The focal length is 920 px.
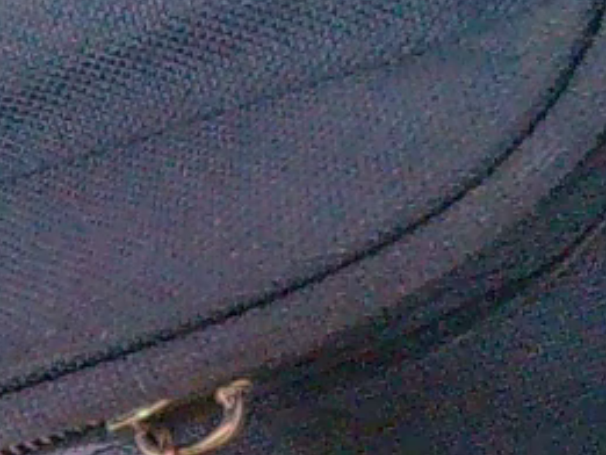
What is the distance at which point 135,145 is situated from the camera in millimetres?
88

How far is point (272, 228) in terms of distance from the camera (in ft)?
0.280

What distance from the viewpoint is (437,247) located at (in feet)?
0.278

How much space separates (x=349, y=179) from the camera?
0.281ft

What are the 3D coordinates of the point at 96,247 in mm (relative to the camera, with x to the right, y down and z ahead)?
(-20, 2, 86)

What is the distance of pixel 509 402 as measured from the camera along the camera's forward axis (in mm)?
104

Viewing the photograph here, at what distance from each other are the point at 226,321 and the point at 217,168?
0.048ft

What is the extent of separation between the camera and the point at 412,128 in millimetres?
86

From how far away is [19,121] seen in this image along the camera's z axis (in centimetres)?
8.6

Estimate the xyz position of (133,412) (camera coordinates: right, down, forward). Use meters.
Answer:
(-0.016, 0.018, 0.085)

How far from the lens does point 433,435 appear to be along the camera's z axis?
102 mm

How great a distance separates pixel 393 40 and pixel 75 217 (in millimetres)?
34

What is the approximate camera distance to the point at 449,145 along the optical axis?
0.279ft

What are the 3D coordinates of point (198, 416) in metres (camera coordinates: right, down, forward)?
(-0.011, 0.019, 0.091)

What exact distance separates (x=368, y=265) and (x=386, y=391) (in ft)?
0.068

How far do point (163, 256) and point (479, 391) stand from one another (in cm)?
3.9

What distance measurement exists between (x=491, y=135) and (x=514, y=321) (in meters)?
0.025
